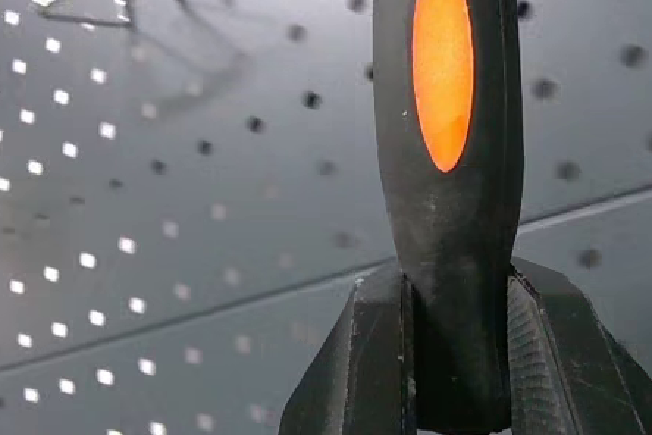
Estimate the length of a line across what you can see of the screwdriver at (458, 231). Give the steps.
Physical size ≈ 2.0 cm
Opposite edges: (392, 234), (515, 230)
Apparent size = √((515 - 392)² + (234 - 230)²) = 123 px
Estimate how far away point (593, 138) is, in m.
0.17
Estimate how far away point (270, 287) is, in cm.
22.2
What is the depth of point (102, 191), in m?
0.26
